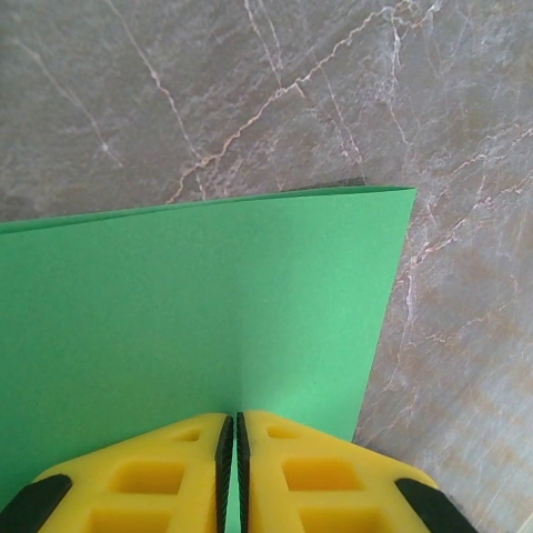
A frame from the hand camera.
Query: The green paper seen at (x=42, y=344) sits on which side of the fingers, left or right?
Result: left
